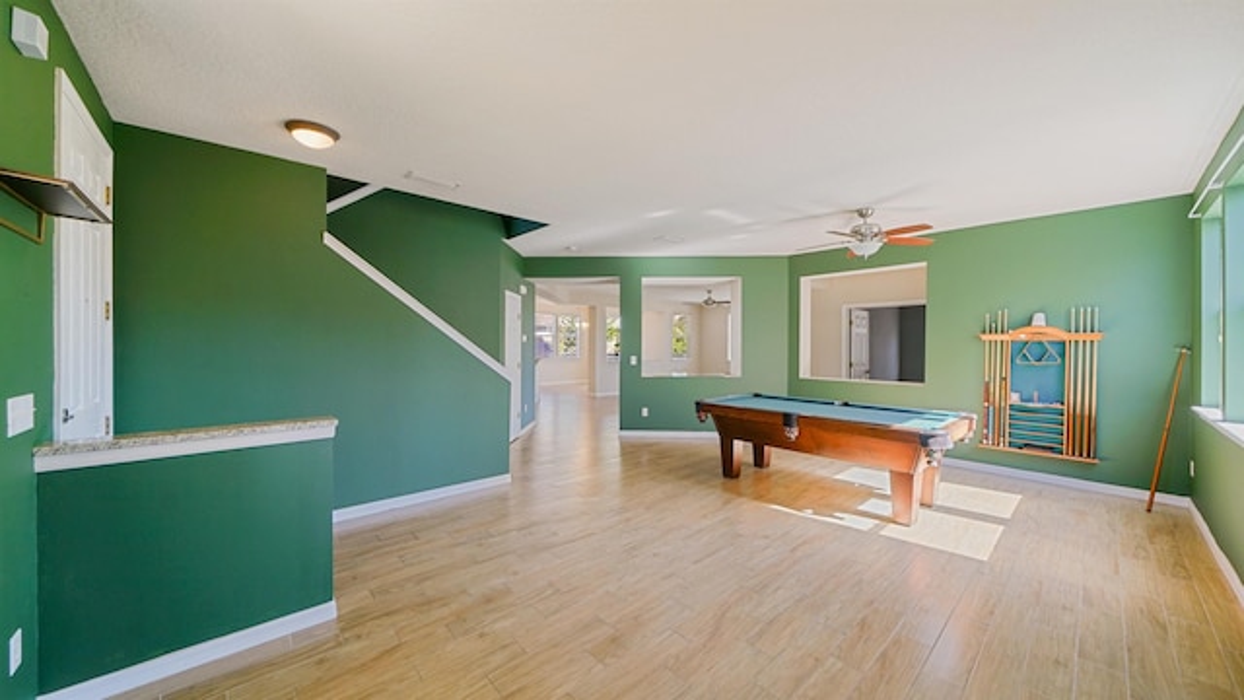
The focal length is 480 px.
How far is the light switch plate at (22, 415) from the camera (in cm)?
160.3
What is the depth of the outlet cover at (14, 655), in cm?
156.1
